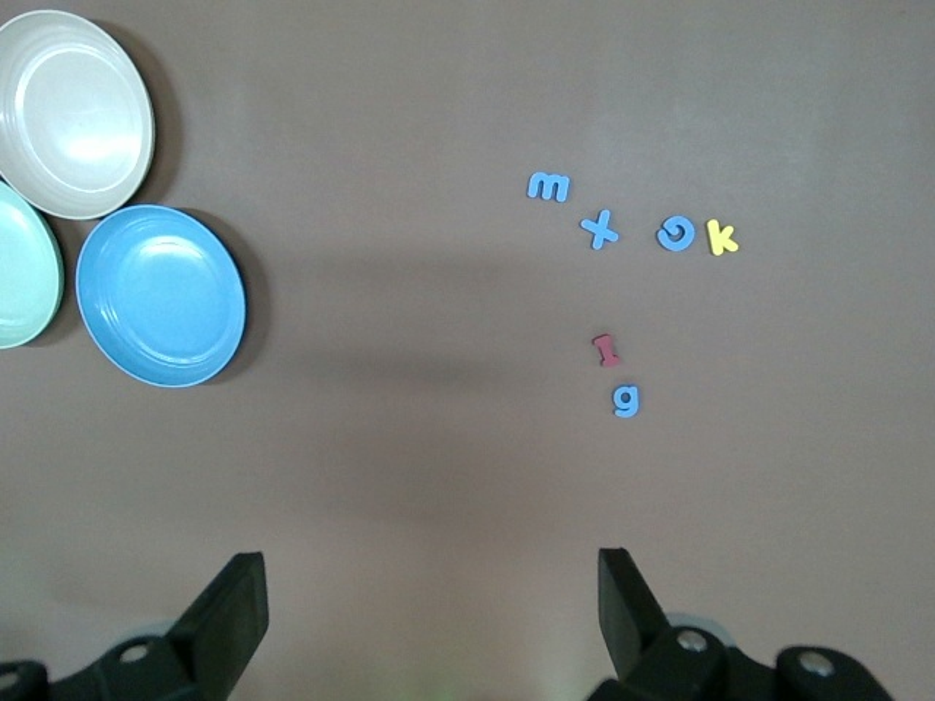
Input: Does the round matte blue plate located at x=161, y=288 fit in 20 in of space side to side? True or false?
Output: True.
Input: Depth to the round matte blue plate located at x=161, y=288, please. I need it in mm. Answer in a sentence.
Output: Measured from the camera, the round matte blue plate located at x=161, y=288 is 621 mm away.
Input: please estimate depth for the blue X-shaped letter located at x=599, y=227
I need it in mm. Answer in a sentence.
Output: The camera sees the blue X-shaped letter located at x=599, y=227 at a depth of 538 mm.
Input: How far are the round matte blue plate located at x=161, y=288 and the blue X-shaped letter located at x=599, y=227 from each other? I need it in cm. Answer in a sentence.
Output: The 3D distance between the round matte blue plate located at x=161, y=288 and the blue X-shaped letter located at x=599, y=227 comes to 47.5 cm.
